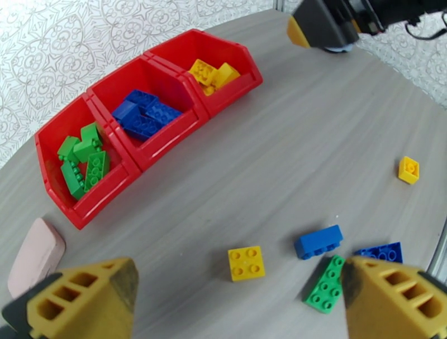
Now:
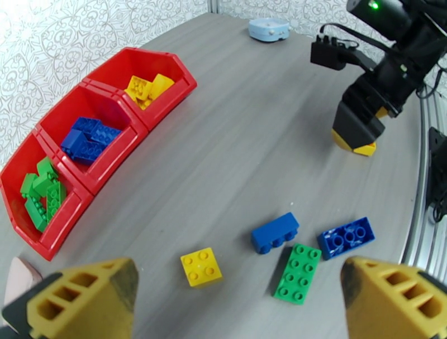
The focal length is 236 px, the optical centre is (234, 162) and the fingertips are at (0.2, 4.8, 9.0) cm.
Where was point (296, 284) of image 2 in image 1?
[328, 294]
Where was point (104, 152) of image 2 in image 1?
[161, 130]
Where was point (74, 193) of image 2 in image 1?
[121, 166]
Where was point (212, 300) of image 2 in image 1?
[246, 296]
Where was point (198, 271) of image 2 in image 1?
[243, 267]
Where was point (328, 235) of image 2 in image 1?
[364, 253]
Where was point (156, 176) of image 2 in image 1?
[210, 164]
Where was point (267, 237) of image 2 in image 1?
[313, 245]
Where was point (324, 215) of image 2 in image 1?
[363, 233]
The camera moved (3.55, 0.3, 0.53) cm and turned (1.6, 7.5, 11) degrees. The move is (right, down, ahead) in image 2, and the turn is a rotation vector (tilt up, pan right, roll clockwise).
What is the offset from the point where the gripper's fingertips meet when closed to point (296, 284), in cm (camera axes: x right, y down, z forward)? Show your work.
In image 1: (328, 294)
Lens distortion: too large to triangulate
Estimated depth ≈ 20.5 cm
Right of the camera ≈ 6.3 cm
Down from the camera ≈ 12.3 cm
From the fingertips = (right, down, depth) - fingertips = (6.3, 12.3, 20.5) - (0.2, 4.8, 9.0) = (6.1, 7.5, 11.5) cm
Would the fingertips close on that exact spot? no
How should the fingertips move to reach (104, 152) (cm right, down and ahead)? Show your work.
In image 1: (161, 130)
Lens distortion: too large to triangulate
Estimated depth ≈ 27.5 cm
Right of the camera ≈ -17.4 cm
Down from the camera ≈ -1.3 cm
From the fingertips = (right, down, depth) - fingertips = (-17.4, -1.3, 27.5) - (0.2, 4.8, 9.0) = (-17.6, -6.1, 18.5) cm
Would the fingertips close on that exact spot? no
